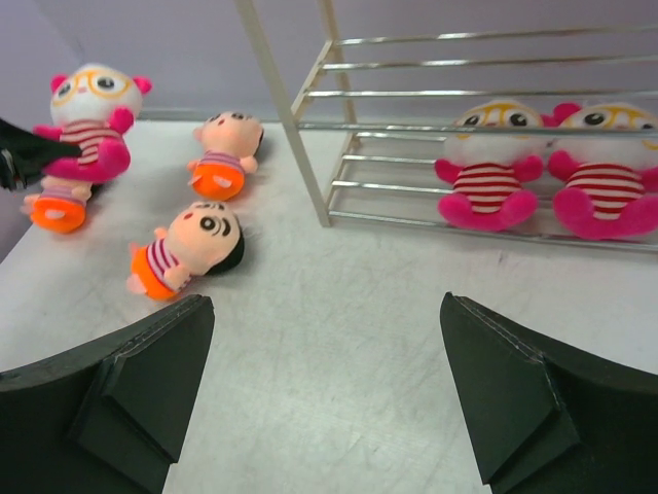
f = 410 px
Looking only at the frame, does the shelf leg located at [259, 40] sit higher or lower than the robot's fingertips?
Higher.
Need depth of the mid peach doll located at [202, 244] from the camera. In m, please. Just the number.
0.548
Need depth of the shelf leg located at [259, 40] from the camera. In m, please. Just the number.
0.381
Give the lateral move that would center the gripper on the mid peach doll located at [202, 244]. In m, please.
left: 0.167
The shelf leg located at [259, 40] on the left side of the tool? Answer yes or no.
Yes.
